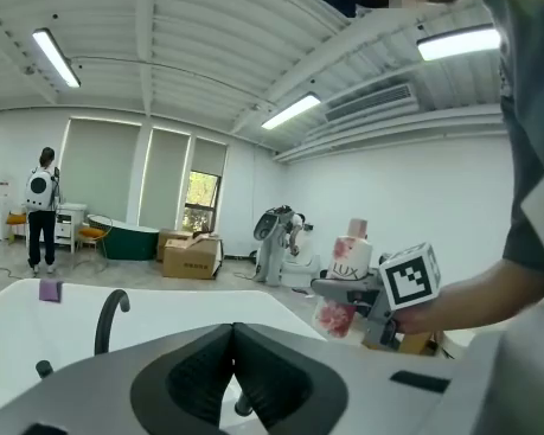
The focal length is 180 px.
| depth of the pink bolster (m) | no pink bolster in view |
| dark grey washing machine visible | no |
| pixel 275,155 → pixel 113,266 length (m) | 3.97 |
| can see the bottle | yes |
| pixel 117,178 ↔ pixel 343,296 distance (m) | 3.74 |
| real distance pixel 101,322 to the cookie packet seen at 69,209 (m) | not in view |
